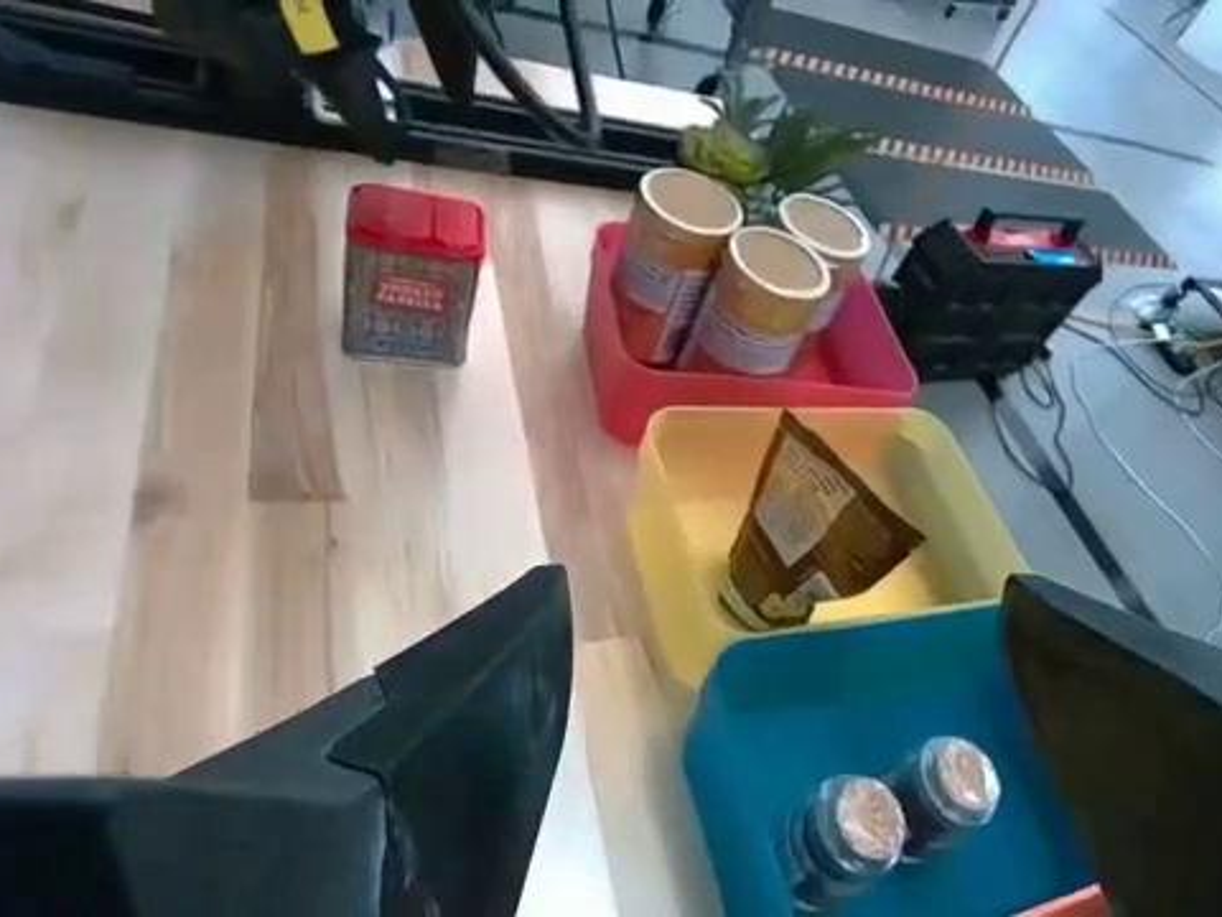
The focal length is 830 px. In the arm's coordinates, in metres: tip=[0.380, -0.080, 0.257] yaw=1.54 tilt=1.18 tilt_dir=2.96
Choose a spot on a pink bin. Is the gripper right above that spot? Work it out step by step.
Pink bin: at (759, 393)
Going straight down, the gripper lands: below the picture
Error right in the picture ≈ 0.081 m
Error up in the picture ≈ 0.297 m
Picture right, in the arm's axes = (cos(yaw), sin(yaw)) = (cos(1.54), sin(1.54)) = (0.031, 1.000)
Picture up, in the arm's axes = (-sin(yaw), cos(yaw)) = (-1.000, 0.031)
Move = error right × picture right + error up × picture up = 0.081 × (0.031, 1.000) + 0.297 × (-1.000, 0.031) = (-0.294, 0.090) m
New position = tip + move = (0.380, -0.080) + (-0.294, 0.090) = (0.086, 0.010) m
Length of the move = √((-0.294)² + 0.090²) = 0.307 m
Lined up (within 0.02 m)? 0.307 ≥ 0.02, so no
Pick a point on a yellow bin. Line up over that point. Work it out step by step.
Yellow bin: at (933, 480)
Going straight down, the gripper lands: below the picture
Error right in the picture ≈ 0.200 m
Error up in the picture ≈ 0.285 m
Picture right, in the arm's axes = (cos(yaw), sin(yaw)) = (cos(1.54), sin(1.54)) = (0.031, 1.000)
Picture up, in the arm's axes = (-sin(yaw), cos(yaw)) = (-1.000, 0.031)
Move = error right × picture right + error up × picture up = 0.200 × (0.031, 1.000) + 0.285 × (-1.000, 0.031) = (-0.279, 0.209) m
New position = tip + move = (0.380, -0.080) + (-0.279, 0.209) = (0.101, 0.129) m
Length of the move = √((-0.279)² + 0.209²) = 0.349 m
Lined up before moving (within 0.02 m)? 0.349 ≥ 0.02, so no
